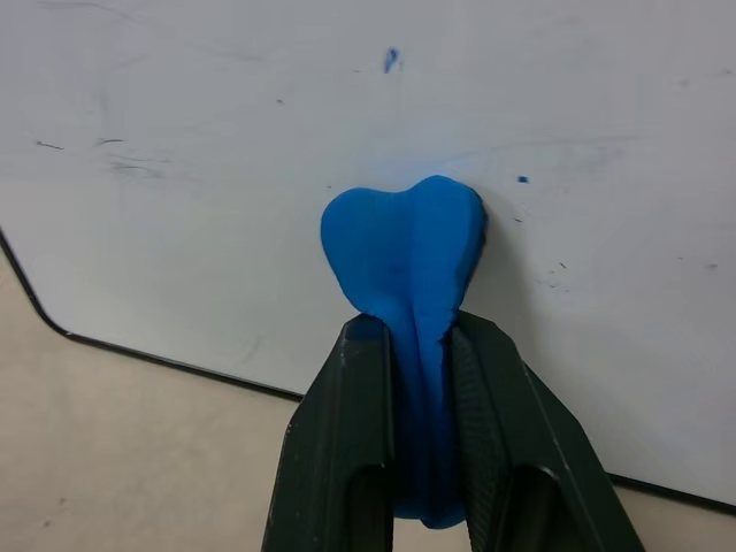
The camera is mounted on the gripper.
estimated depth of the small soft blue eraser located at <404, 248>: 0.094 meters
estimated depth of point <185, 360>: 0.165 meters
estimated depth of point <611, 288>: 0.104 meters
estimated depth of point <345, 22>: 0.090 meters
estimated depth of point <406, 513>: 0.072 meters
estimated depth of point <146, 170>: 0.121 meters
